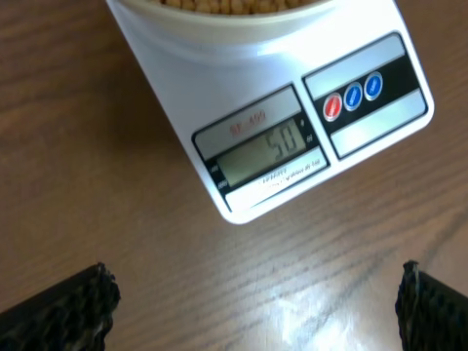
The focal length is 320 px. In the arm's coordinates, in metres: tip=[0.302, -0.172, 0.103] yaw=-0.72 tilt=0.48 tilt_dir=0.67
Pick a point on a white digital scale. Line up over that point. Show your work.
White digital scale: at (289, 106)
Spot straight below the gripper: (240, 230)
Gap right in the image ≈ 0.026 m
Gap up in the image ≈ 0.076 m
Image right, in the arm's axes = (cos(yaw), sin(yaw)) = (cos(-0.72), sin(-0.72)) = (0.752, -0.659)
Image up, in the arm's axes = (-sin(yaw), cos(yaw)) = (0.659, 0.752)
Move = gap right × image right + gap up × image up = 0.026 × (0.752, -0.659) + 0.076 × (0.659, 0.752) = (0.070, 0.040) m
Goal = tip + move = (0.302, -0.172) + (0.070, 0.040) = (0.372, -0.132) m
Distance to move = √(0.070² + 0.040²) = 0.081 m
Already lined up (within 0.02 m)? 0.081 ≥ 0.02, so no
